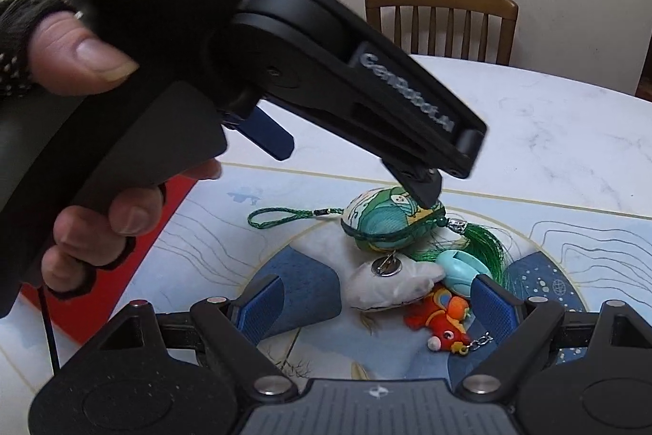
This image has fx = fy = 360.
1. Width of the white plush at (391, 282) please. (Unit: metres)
0.030 metres
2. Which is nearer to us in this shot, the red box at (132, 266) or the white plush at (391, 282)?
The white plush
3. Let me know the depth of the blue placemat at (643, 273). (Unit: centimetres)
21.7 centimetres
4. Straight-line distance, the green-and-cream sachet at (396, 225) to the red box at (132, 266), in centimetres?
21.2 centimetres
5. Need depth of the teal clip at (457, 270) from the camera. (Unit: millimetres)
202 millimetres
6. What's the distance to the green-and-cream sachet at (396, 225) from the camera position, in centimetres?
19.9 centimetres
